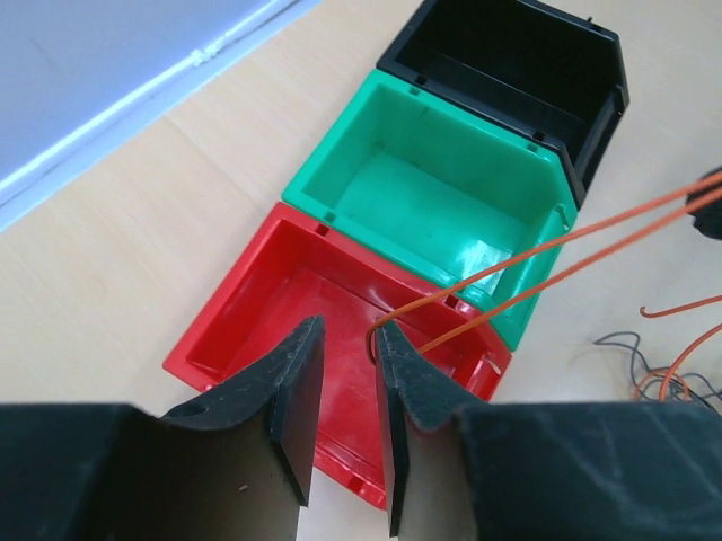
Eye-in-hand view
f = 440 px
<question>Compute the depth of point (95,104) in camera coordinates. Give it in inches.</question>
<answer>Approx. 14.7 in</answer>
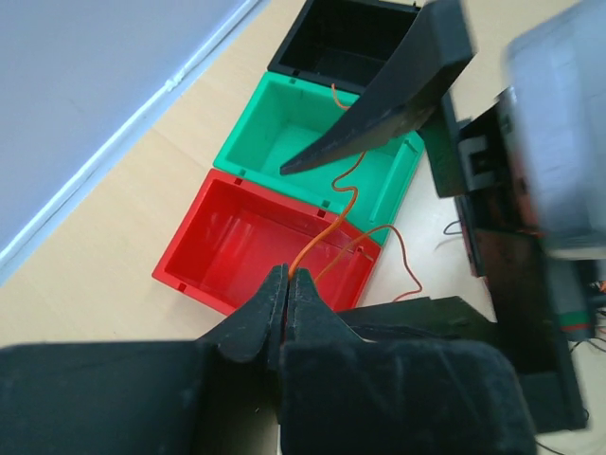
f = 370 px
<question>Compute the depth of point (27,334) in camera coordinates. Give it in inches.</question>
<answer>Approx. 17.0 in</answer>
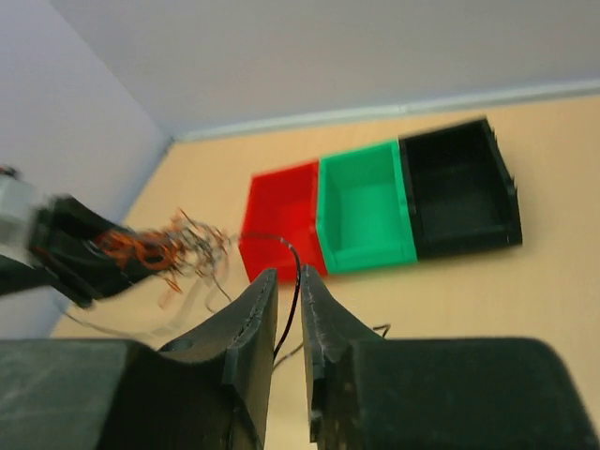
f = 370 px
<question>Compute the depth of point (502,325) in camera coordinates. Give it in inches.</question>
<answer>Approx. 16.2 in</answer>
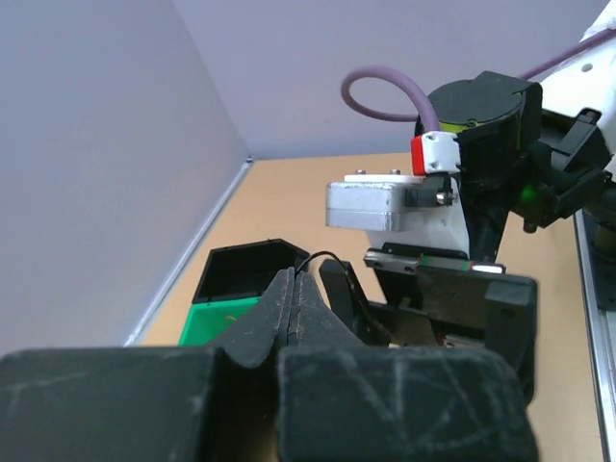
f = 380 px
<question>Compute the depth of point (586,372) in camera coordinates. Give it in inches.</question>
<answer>Approx. 17.7 in</answer>
